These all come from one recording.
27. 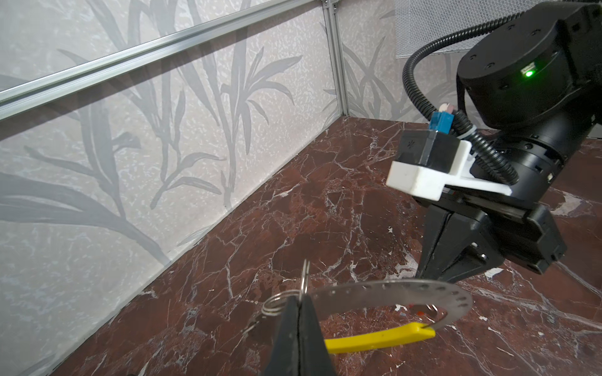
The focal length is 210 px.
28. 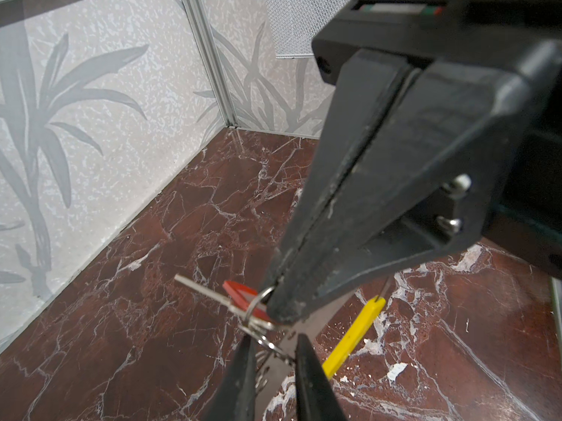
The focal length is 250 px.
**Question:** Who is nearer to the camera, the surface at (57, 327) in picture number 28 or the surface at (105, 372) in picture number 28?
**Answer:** surface at (105, 372) in picture number 28

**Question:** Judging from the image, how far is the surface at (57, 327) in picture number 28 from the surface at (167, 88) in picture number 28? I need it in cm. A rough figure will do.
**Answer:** 51

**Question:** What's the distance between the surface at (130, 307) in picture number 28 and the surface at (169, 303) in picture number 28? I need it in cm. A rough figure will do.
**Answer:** 7

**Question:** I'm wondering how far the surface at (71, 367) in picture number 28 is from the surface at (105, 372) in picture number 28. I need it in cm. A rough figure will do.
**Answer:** 6

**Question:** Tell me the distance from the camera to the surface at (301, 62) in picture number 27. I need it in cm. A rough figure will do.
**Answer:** 71

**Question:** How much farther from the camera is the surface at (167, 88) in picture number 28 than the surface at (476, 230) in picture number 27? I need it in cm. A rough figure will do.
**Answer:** 43

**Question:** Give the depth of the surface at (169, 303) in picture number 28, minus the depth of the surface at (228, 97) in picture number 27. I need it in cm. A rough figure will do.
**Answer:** -16

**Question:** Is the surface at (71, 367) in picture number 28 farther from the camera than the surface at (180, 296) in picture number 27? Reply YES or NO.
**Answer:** NO

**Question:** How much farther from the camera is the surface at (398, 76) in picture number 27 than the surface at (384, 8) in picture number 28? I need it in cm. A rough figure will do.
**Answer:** 62

